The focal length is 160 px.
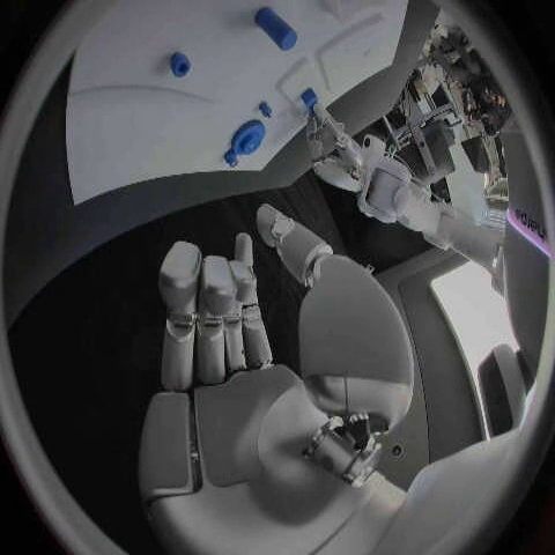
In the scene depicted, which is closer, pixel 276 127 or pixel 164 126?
pixel 164 126

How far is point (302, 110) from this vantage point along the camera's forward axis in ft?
0.73

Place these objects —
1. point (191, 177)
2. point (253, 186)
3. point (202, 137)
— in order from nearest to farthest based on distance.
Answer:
point (202, 137) → point (191, 177) → point (253, 186)

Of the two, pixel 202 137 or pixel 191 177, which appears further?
pixel 191 177

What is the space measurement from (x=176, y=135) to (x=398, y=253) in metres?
3.31

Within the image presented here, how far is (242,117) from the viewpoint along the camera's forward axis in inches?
6.80

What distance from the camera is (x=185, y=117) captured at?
0.385 ft

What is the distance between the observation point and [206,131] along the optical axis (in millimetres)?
156

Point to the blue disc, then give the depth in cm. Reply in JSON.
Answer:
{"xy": [246, 139], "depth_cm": 20.4}

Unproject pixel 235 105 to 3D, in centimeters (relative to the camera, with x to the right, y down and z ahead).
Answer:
(-4.7, -17.2, 14.6)

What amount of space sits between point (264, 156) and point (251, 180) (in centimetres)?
11.7

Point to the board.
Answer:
(139, 116)

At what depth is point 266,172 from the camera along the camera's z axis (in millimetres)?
447

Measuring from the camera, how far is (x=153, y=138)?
0.11 m

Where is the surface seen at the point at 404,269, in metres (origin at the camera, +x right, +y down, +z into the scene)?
(2.401, -0.100, 2.239)

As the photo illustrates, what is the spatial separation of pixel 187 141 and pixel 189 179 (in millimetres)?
87

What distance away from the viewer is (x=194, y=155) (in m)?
0.18

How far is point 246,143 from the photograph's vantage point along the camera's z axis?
208mm

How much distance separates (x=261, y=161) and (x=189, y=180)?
19.0 cm
